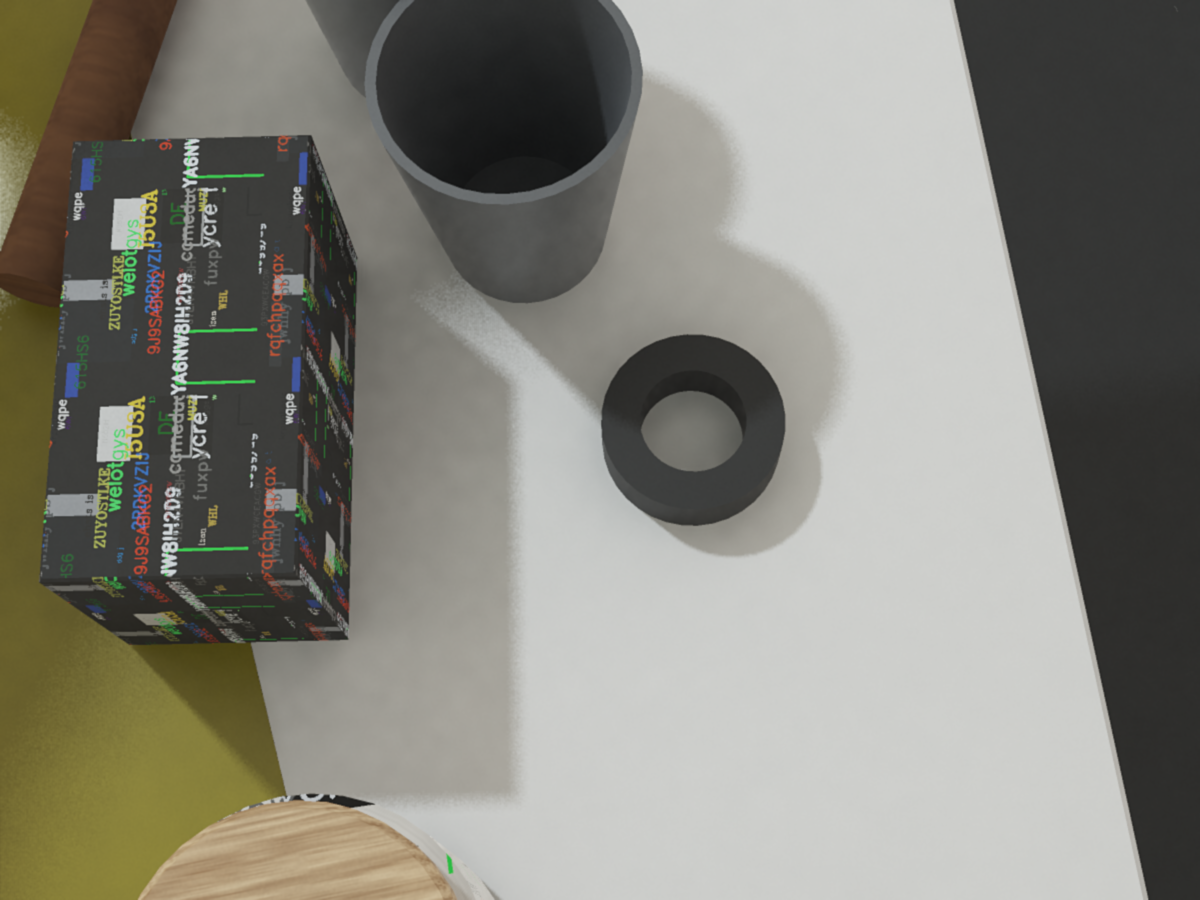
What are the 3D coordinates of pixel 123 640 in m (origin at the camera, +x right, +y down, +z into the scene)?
(-0.142, 0.057, 0.519)

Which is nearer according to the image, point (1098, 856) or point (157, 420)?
point (157, 420)

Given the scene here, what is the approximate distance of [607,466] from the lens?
0.539 m

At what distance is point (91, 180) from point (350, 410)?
0.107m

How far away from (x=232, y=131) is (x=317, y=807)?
265mm

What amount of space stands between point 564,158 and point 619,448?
0.103m

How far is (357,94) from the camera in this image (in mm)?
581

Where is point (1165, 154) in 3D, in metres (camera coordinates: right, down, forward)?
(0.438, -0.229, 1.353)

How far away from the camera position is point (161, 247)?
1.549ft

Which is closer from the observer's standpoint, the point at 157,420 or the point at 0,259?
the point at 157,420

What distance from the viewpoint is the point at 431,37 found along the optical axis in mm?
499

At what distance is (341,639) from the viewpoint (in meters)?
0.524

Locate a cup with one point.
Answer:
(509, 131)

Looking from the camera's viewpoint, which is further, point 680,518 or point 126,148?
point 680,518

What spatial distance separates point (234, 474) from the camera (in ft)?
1.485

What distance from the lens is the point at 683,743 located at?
1.691ft

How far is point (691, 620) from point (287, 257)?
162 mm

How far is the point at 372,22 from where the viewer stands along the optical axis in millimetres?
514
